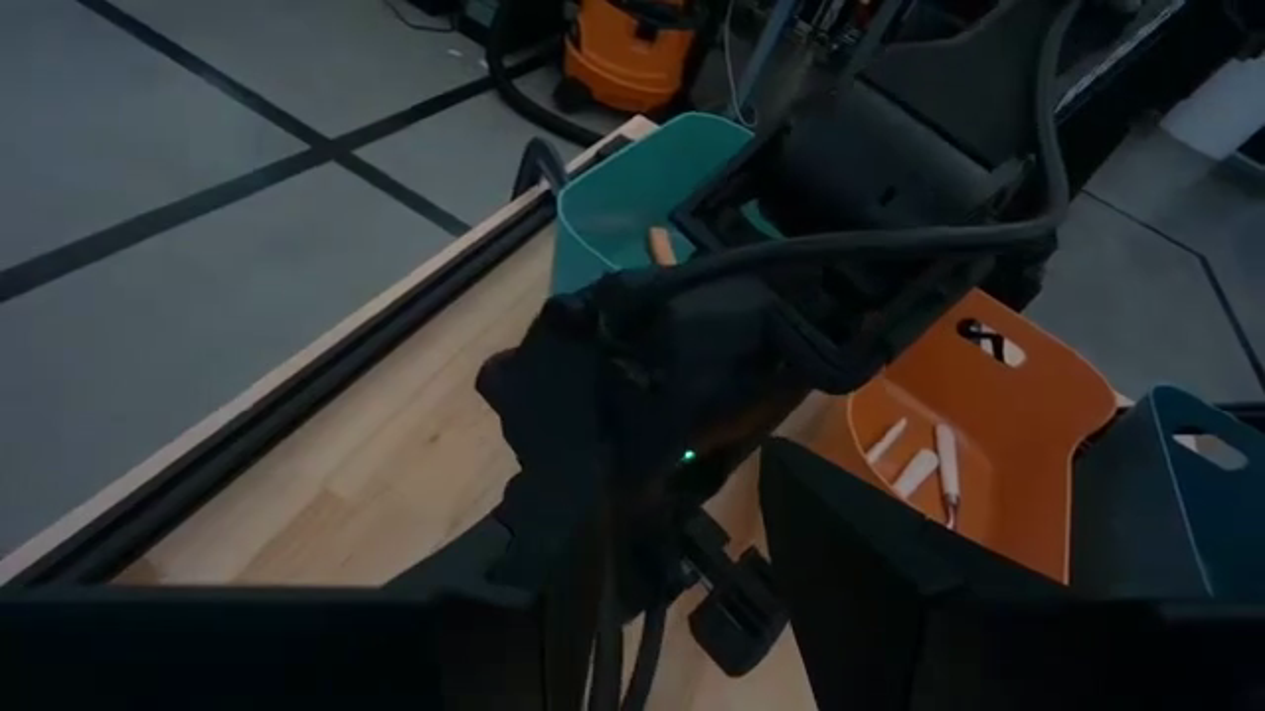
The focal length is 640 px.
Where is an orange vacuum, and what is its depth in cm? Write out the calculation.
Position in the image: (629, 36)
Opposite edges: (566, 56), (688, 56)
Size in the image = 688 - 566 = 122 px
True size ≈ 47.4 cm
Distance from the camera = focal length × true size / size in the image = 640 × 47.4 / 122 = 248.7 cm
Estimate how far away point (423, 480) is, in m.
0.378
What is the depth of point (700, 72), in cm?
268.9
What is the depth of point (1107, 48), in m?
0.220
